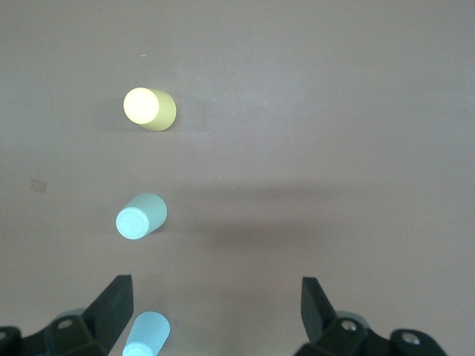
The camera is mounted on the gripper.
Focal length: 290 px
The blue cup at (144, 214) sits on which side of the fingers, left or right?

Left

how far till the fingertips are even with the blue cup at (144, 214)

Roughly 12.3in

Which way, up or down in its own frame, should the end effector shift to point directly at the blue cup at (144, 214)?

Down

